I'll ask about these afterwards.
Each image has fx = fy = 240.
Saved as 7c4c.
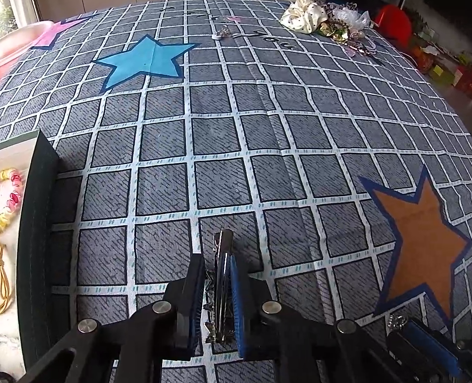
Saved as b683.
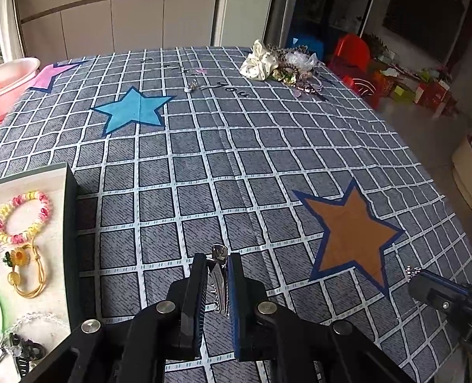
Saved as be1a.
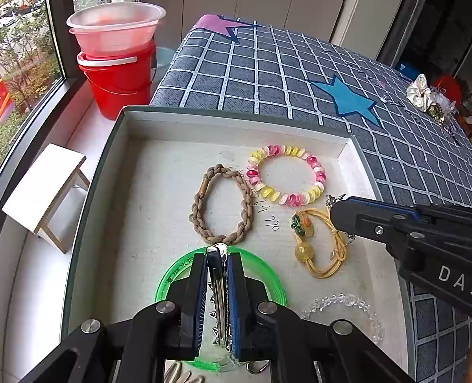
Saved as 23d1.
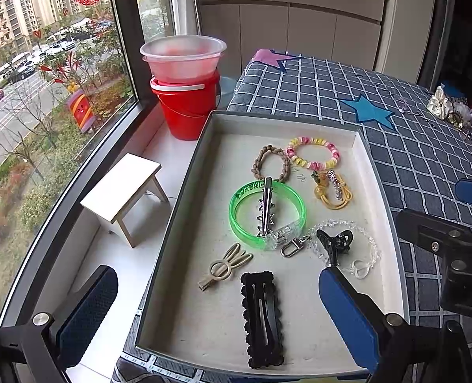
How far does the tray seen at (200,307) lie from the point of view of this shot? Around 18.5 cm.
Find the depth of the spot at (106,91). Around 91.2 cm.
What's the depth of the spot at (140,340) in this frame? Around 13.8 cm.
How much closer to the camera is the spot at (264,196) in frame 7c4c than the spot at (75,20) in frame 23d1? 44.0 cm.
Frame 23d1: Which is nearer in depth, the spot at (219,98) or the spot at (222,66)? The spot at (219,98).
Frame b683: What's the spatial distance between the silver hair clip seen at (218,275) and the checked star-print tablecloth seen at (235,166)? Around 17.0 cm.
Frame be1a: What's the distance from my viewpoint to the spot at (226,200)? Around 17.7 cm.
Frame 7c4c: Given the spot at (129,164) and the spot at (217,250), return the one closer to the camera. The spot at (217,250).
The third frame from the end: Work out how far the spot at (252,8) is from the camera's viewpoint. Around 105.7 cm.
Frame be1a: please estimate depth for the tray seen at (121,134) Around 17.1 cm.
